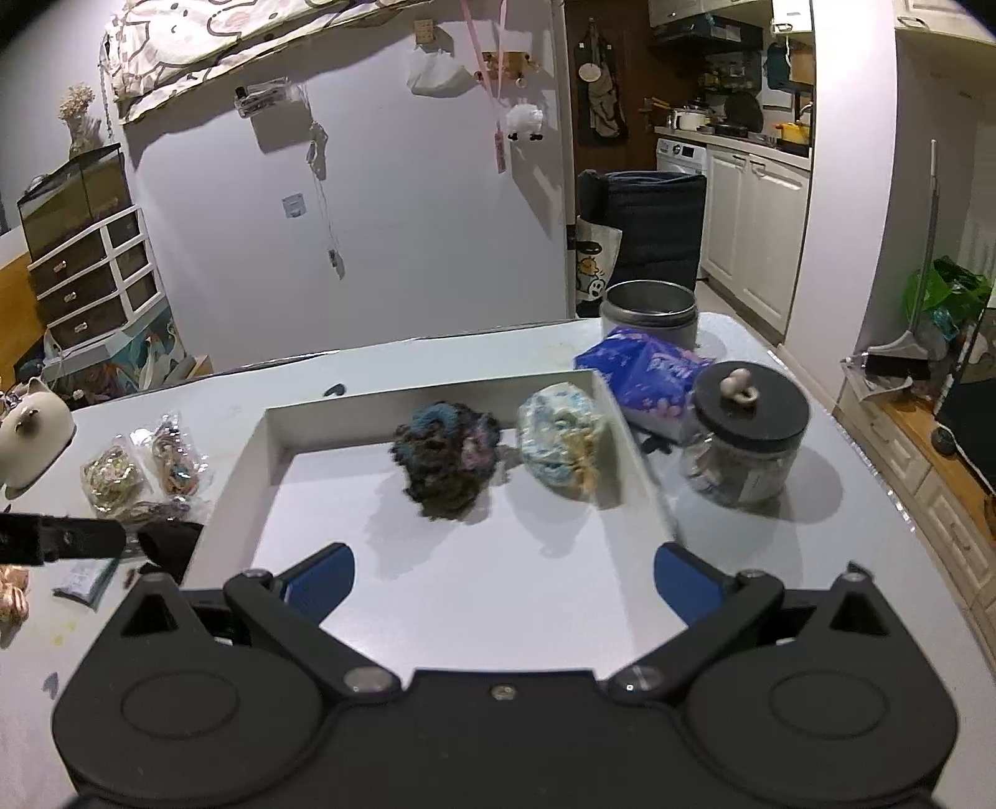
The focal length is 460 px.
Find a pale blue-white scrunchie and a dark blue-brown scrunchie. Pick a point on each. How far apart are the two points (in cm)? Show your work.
Pale blue-white scrunchie: pixel (564, 439), depth: about 34.1 cm
Dark blue-brown scrunchie: pixel (449, 458), depth: about 33.9 cm
Difference across the image: about 8.6 cm
Depth difference = 34.1 - 33.9 = 0.2 cm
Straight-line distance = sqrt(difference across the image^2 + depth difference^2) = sqrt(8.6^2 + 0.2^2) = 8.6 cm
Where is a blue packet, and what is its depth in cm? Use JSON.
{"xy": [648, 371], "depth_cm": 39.6}
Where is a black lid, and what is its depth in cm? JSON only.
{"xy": [744, 436], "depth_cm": 29.3}
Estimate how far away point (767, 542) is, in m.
0.306
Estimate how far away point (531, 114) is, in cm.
85.4
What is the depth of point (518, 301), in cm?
121.1
